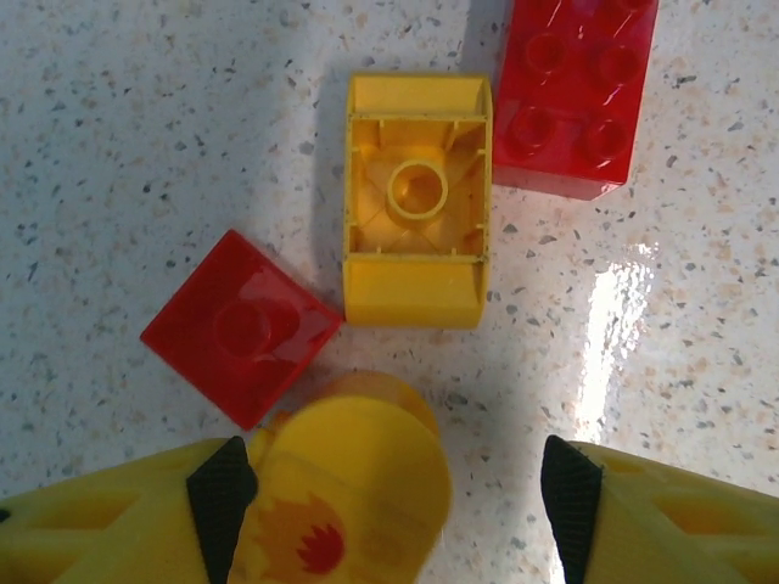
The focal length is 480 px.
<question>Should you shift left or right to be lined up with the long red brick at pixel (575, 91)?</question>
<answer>Looks like right.</answer>
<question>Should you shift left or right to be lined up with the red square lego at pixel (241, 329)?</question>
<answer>Looks like left.</answer>
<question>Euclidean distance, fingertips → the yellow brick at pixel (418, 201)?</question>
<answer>It measures 57 millimeters.</answer>
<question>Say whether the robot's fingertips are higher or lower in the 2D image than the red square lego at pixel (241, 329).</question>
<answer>The robot's fingertips are lower in the 2D image.</answer>
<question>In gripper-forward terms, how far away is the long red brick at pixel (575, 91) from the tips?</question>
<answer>Looks like 46 millimeters.</answer>
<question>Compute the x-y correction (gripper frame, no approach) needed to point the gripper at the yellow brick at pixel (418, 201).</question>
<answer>Shift 5 millimeters right and 42 millimeters up.</answer>
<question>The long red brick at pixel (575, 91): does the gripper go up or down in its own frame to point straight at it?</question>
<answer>Move the gripper up.</answer>
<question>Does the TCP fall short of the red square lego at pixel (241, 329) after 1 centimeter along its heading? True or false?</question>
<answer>true</answer>
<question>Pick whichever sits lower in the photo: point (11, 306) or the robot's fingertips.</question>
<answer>The robot's fingertips are lower in the photo.</answer>
